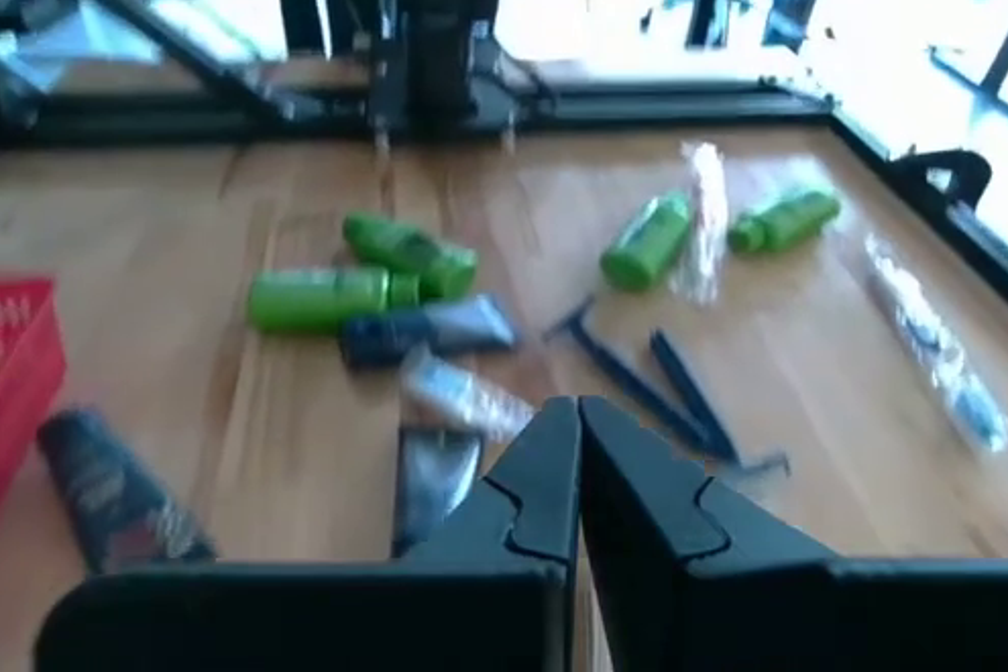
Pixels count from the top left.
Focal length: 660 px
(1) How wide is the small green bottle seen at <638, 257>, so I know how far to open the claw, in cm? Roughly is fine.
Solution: 4cm.
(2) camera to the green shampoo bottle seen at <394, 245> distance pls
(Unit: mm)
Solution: 420mm.
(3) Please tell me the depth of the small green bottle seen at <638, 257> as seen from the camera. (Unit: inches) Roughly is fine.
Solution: 17in.
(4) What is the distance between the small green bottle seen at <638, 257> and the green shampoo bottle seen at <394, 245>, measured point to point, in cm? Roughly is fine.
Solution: 16cm.
